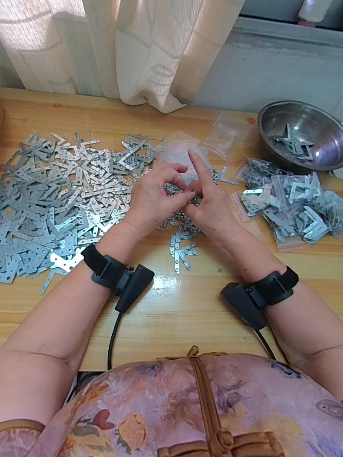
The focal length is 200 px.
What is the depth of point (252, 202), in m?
0.397
